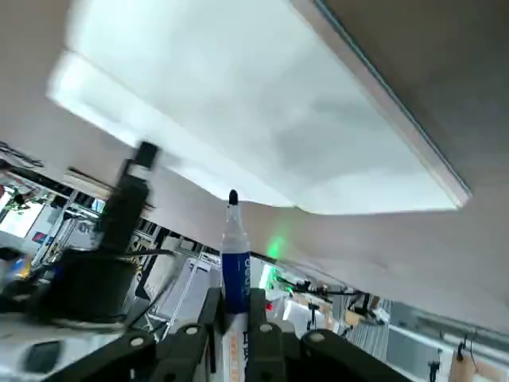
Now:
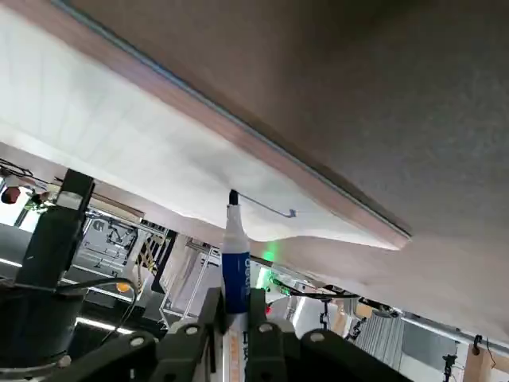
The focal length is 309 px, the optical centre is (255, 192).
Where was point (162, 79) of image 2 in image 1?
[345, 37]
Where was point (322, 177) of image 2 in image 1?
[424, 129]
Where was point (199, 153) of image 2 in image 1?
[330, 106]
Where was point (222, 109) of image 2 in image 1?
[374, 65]
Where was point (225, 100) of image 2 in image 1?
[382, 57]
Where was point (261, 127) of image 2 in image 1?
[397, 82]
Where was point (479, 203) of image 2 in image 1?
out of view
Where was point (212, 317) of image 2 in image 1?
on the gripper
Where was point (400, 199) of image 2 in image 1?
[484, 147]
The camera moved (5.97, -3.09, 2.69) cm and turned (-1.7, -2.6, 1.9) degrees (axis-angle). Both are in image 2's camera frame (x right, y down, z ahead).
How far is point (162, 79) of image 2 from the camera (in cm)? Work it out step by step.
Same point in image 1: (345, 37)
Lens distortion: small
With the camera's turn undone = (345, 37) rotated by (1.7, 2.6, -1.9) degrees = (356, 20)
Disparity in x = 356 - 162 = 194 px
Pixels from centre = 356 - 255 = 101 px
Depth = (focal length * move right - pixels from centre * move ahead) / disparity = (309 * 5.97 - 101 * 2.69) / 194 = (1844.73 - 271.69) / 194 = 1573.04 / 194 = 8.1 cm
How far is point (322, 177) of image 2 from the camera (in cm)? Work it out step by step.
Same point in image 1: (424, 129)
Lens distortion: small
With the camera's turn undone = (424, 129) rotated by (1.7, 2.6, -1.9) degrees = (442, 112)
Disparity in x = 442 - 322 = 120 px
Pixels from centre = 442 - 255 = 187 px
Depth = (focal length * move right - pixels from centre * move ahead) / disparity = (309 * 5.97 - 187 * 2.69) / 120 = (1844.73 - 503.03) / 120 = 1341.7 / 120 = 11.2 cm
